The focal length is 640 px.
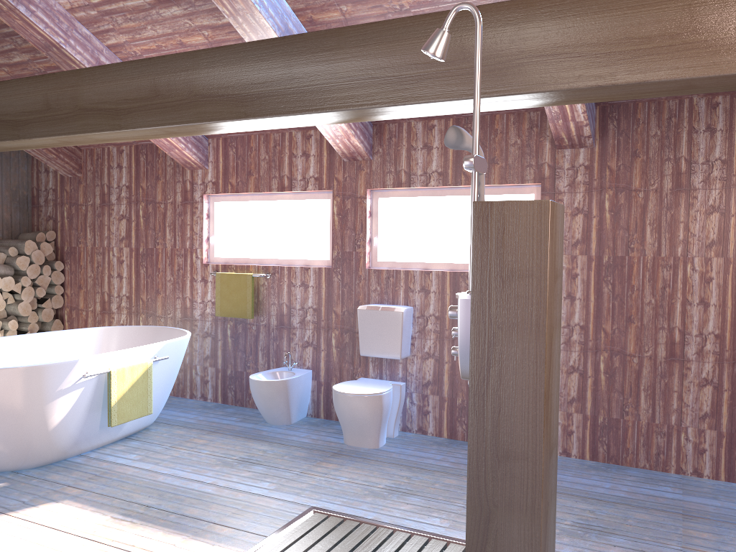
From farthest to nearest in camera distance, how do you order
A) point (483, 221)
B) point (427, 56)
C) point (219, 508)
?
point (219, 508) → point (427, 56) → point (483, 221)

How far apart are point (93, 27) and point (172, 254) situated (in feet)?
6.48

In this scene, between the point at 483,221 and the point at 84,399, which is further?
the point at 84,399

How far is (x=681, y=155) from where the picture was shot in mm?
3718

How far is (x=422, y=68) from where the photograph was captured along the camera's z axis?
2906 millimetres

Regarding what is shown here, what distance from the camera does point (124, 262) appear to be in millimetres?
5805

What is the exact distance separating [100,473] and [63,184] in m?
3.49

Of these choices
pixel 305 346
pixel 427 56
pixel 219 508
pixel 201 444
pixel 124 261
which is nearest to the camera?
pixel 427 56

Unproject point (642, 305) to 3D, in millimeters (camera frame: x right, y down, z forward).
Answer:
(1656, 180, 3838)

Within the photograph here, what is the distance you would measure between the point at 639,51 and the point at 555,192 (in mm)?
1586

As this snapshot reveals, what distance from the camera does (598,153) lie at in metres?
3.93

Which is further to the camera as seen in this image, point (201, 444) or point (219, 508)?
point (201, 444)

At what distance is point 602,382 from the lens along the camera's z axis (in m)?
3.96

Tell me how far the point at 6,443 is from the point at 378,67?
2.84 metres

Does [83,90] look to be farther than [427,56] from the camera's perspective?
Yes

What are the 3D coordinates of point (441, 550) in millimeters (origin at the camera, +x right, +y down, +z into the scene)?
(321, 1199, 2780)

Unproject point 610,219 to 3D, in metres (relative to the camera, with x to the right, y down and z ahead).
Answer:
(1.49, -0.35, 3.90)

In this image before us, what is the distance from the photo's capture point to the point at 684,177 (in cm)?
372

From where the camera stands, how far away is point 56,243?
6.22 m

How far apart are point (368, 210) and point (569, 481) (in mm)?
2268

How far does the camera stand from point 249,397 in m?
5.21

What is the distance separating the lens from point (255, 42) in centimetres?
331

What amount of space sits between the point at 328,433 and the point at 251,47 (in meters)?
2.62
